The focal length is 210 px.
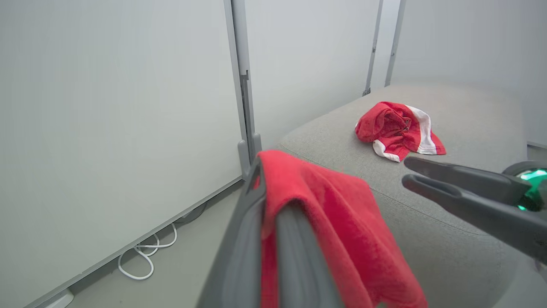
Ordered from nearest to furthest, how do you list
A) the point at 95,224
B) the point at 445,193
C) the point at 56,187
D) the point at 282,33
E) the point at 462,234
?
the point at 445,193 < the point at 462,234 < the point at 56,187 < the point at 95,224 < the point at 282,33

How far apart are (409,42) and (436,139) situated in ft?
3.25

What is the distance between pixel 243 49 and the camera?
2.339 feet

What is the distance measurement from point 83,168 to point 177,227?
0.40 meters

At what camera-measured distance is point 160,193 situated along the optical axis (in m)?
0.67

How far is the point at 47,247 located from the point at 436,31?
1760 mm

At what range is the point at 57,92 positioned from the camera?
422mm

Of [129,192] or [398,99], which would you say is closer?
[129,192]

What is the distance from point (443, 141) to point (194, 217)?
845mm

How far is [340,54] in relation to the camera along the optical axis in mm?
1115

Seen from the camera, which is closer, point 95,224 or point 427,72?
point 95,224

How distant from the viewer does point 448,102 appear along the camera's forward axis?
73.1 centimetres

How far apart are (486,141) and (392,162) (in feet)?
0.92

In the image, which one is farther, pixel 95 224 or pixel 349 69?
pixel 349 69

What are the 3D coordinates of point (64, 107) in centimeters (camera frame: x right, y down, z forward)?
(-45.8, -8.8, 43.7)

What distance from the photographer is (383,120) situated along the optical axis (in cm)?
45.0

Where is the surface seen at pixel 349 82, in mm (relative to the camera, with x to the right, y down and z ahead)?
(469, -399, 1283)

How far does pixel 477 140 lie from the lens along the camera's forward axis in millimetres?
496

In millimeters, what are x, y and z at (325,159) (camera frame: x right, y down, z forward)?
(128, 29, 508)

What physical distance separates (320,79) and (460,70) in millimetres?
728

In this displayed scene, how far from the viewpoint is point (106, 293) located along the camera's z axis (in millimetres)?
581

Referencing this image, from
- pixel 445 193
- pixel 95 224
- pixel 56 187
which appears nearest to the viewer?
pixel 445 193

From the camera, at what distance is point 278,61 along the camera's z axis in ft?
2.74
